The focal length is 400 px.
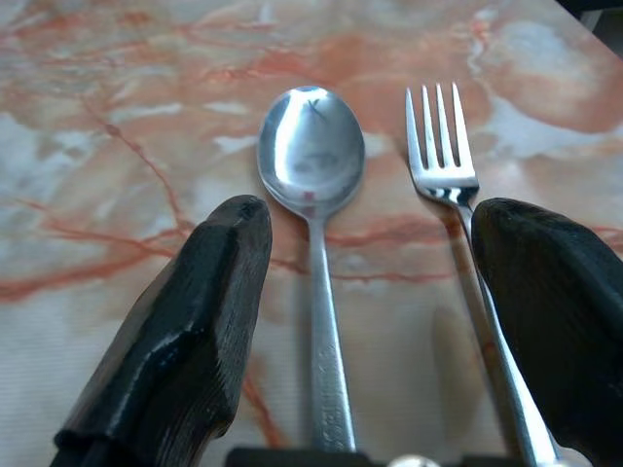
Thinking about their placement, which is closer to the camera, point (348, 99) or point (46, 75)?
point (348, 99)

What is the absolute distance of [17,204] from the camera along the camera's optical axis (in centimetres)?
15.0

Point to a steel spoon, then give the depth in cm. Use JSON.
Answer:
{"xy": [311, 165], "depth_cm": 14.0}

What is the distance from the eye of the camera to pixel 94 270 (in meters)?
0.128

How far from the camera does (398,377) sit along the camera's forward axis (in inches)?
3.91

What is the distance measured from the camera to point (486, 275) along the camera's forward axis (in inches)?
3.87

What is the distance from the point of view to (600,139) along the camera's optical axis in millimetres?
146

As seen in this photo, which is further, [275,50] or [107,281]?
[275,50]

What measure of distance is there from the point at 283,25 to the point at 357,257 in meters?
0.177

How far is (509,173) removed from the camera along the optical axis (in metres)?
0.138

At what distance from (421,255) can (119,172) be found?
12.2cm

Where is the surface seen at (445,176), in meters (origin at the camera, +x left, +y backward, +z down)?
(-0.048, -0.138, -0.018)

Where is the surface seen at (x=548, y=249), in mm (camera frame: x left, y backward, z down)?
(-42, -68, 4)

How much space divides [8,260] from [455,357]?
147 mm

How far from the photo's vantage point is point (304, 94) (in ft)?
0.514

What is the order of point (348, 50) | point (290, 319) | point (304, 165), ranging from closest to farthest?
point (290, 319) < point (304, 165) < point (348, 50)

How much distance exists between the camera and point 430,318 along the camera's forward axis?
4.28 inches

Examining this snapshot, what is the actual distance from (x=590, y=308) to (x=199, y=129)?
15.5 centimetres
